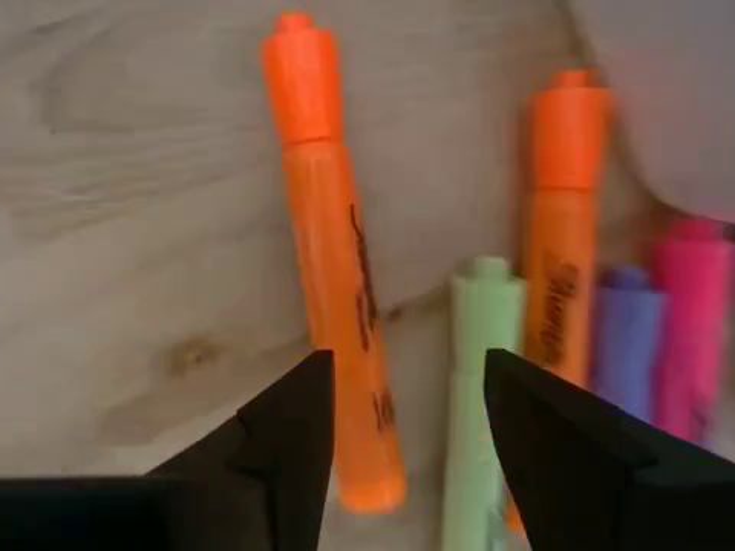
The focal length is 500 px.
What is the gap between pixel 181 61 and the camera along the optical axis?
0.12m

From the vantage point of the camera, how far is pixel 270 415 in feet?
0.24

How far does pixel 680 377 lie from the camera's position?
13.4cm

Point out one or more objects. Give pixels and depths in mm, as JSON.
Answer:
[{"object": "slim orange marker", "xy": [333, 262], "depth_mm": 117}]

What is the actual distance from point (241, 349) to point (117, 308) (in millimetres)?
35

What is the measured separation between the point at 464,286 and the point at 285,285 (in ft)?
0.16

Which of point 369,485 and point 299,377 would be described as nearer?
point 299,377

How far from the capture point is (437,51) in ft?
0.42

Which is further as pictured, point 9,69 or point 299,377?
point 9,69

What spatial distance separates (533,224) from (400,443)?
0.07 meters

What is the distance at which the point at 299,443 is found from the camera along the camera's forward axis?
7.2cm

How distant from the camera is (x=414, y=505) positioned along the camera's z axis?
0.15 metres

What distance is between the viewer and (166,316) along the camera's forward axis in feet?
0.44

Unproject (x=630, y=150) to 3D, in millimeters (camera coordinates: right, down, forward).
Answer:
(72, -34, 137)

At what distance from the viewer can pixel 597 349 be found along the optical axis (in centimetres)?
13.2

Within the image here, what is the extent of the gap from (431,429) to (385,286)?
4.6cm

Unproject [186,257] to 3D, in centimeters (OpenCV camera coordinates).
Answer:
(-4.9, -0.5, 13.2)

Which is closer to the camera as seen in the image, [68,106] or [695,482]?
[695,482]
